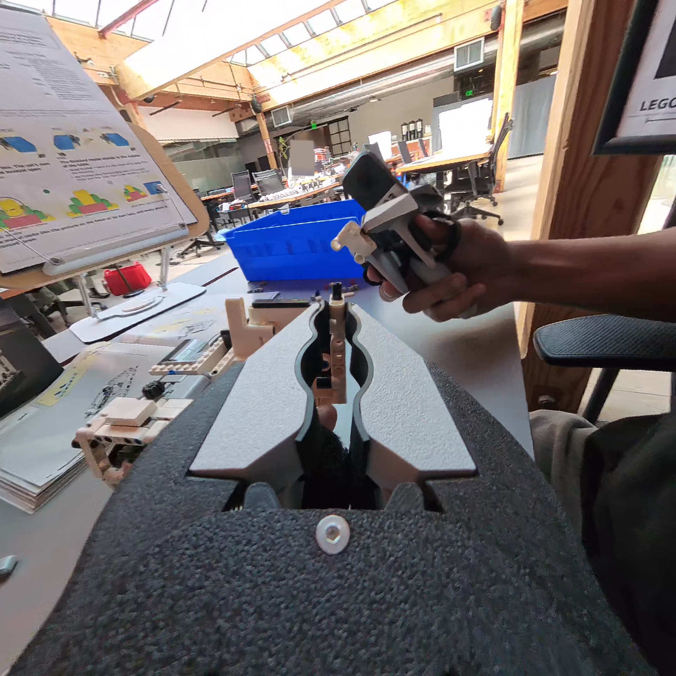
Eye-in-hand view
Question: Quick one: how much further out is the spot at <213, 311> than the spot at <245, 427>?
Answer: 41.0 centimetres.

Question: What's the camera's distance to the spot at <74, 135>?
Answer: 46.4 centimetres.

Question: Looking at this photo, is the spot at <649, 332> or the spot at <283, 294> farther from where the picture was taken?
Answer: The spot at <283, 294>.

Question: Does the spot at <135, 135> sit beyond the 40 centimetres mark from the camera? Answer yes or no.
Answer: Yes.

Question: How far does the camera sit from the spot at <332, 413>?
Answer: 15.2 centimetres.

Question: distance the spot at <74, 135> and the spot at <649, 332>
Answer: 85.3 centimetres.

